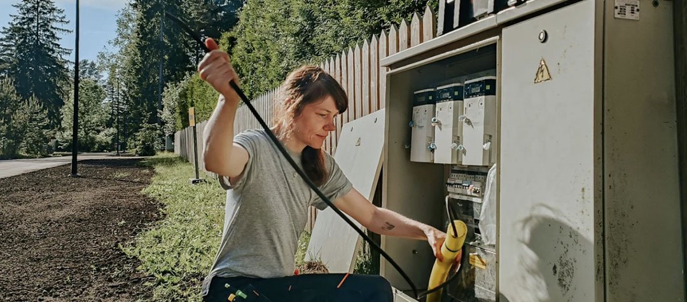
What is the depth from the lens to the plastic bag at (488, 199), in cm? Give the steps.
Edges: (491, 166), (490, 245)
Actual size across the line of sight ≈ 38.7 cm
Size in the image = √((491 - 490)² + (245 - 166)²) = 79 px
Focal length ≈ 520 px
Distance = focal length · actual size / size in the image = 520 · 38.7 / 79 = 254.7 cm
